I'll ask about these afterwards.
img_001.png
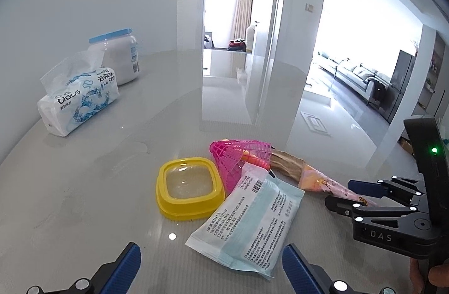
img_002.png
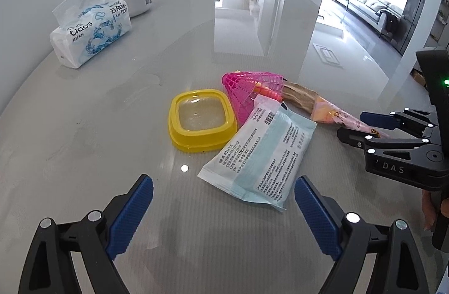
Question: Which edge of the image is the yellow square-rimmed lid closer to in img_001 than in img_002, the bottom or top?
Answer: Bottom

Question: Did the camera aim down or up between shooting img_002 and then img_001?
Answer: Up

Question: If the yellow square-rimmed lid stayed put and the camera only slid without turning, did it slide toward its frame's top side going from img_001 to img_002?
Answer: No

